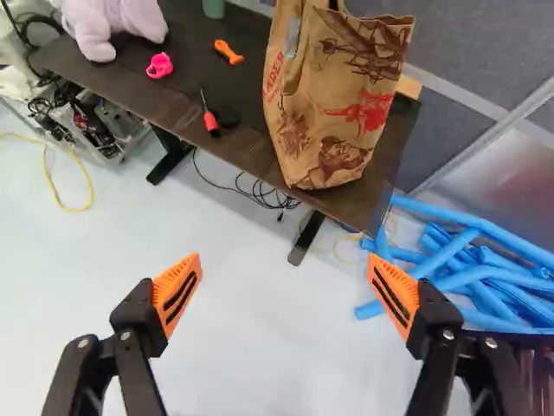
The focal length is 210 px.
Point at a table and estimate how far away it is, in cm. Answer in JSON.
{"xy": [381, 191], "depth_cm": 48.9}
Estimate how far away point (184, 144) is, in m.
1.191
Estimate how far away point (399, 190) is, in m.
1.135
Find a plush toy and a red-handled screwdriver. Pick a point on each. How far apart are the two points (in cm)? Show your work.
Plush toy: pixel (113, 26), depth: about 55.6 cm
Red-handled screwdriver: pixel (209, 124), depth: about 48.4 cm
Offset in the image plane: about 44.7 cm
Depth offset = 55.6 - 48.4 = 7.2 cm
Total distance = sqrt(offset in the image plane^2 + depth offset^2) = sqrt(44.7^2 + 7.2^2) = 45.3 cm
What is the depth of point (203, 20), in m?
0.692
